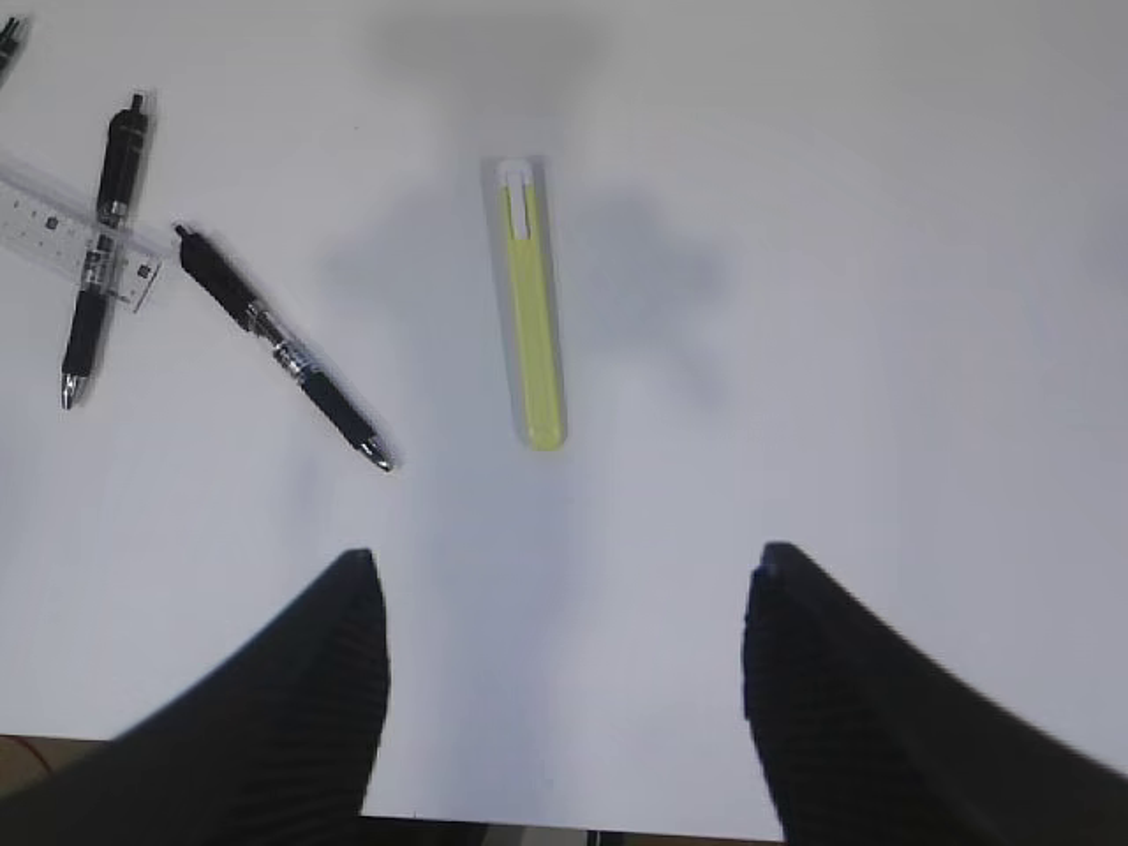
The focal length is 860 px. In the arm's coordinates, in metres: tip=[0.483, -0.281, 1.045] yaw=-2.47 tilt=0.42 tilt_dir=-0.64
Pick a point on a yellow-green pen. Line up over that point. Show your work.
Yellow-green pen: pixel (526, 254)
Spot straight below the gripper: (616, 432)
Error right in the picture ≈ -0.038 m
Error up in the picture ≈ 0.077 m
Picture right, in the arm's axes = (cos(yaw), sin(yaw)) = (cos(-2.47), sin(-2.47)) = (-0.783, -0.622)
Picture up, in the arm's axes = (-sin(yaw), cos(yaw)) = (0.622, -0.783)
Move = error right × picture right + error up × picture up = -0.038 × (-0.783, -0.622) + 0.077 × (0.622, -0.783) = (0.078, -0.037) m
Goal = tip + move = (0.483, -0.281) + (0.078, -0.037) = (0.561, -0.318) m
Distance to move = √(0.078² + (-0.037)²) = 0.086 m
Lined up before the move (within 0.02 m)? 0.086 ≥ 0.02, so no
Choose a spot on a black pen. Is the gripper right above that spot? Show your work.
Black pen: pixel (201, 259)
Spot straight below the gripper: (616, 432)
Error right in the picture ≈ -0.185 m
Error up in the picture ≈ 0.078 m
Picture right, in the arm's axes = (cos(yaw), sin(yaw)) = (cos(-2.47), sin(-2.47)) = (-0.783, -0.622)
Picture up, in the arm's axes = (-sin(yaw), cos(yaw)) = (0.622, -0.783)
Move = error right × picture right + error up × picture up = -0.185 × (-0.783, -0.622) + 0.078 × (0.622, -0.783) = (0.193, 0.054) m
Goal = tip + move = (0.483, -0.281) + (0.193, 0.054) = (0.676, -0.227) m
Distance to move = √(0.193² + 0.054²) = 0.200 m
Lined up (within 0.02 m)? 0.200 ≥ 0.02, so no
